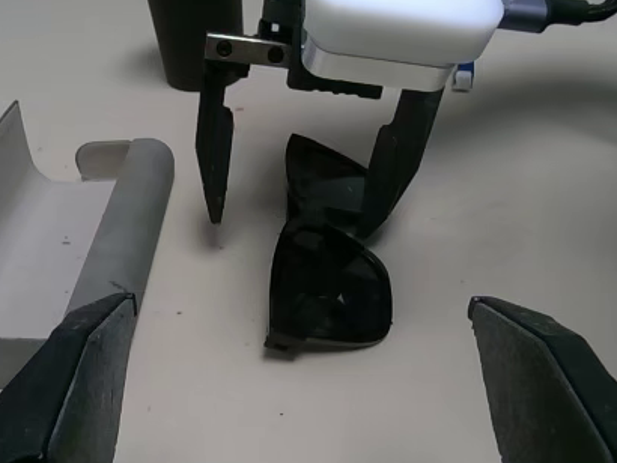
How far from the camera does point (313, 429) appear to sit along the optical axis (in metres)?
0.20

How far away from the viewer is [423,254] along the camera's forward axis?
276 millimetres

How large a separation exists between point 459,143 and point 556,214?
0.08 m

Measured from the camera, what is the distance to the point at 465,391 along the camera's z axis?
0.709 ft

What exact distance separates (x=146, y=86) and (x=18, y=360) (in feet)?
0.90

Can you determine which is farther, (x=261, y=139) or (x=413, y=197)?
(x=261, y=139)

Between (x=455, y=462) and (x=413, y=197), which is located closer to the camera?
(x=455, y=462)

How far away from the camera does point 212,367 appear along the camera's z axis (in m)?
0.23

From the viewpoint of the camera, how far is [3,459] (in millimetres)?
67

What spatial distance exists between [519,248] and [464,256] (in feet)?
0.09

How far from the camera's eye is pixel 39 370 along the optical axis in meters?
0.08

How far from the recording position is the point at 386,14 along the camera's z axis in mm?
151

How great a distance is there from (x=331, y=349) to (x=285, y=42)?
0.12 meters

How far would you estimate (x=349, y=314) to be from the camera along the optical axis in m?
0.23

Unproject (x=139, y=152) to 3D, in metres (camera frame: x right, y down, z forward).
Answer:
(-0.089, -0.042, 0.304)

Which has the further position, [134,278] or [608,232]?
[608,232]

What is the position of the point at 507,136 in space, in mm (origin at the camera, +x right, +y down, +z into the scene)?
(115, -55, 357)

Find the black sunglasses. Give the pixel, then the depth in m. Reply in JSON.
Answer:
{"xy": [330, 268], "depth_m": 0.247}
